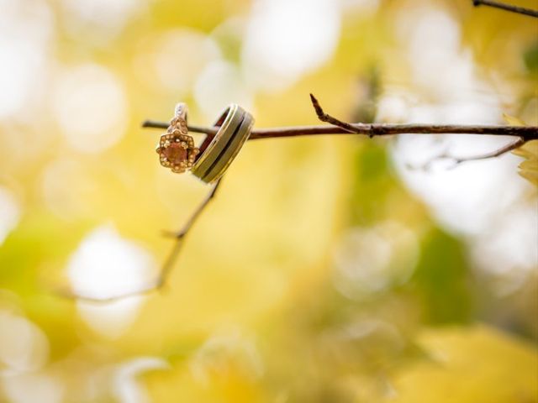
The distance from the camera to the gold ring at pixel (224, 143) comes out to 19 cm.
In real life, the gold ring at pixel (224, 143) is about 2 cm long.
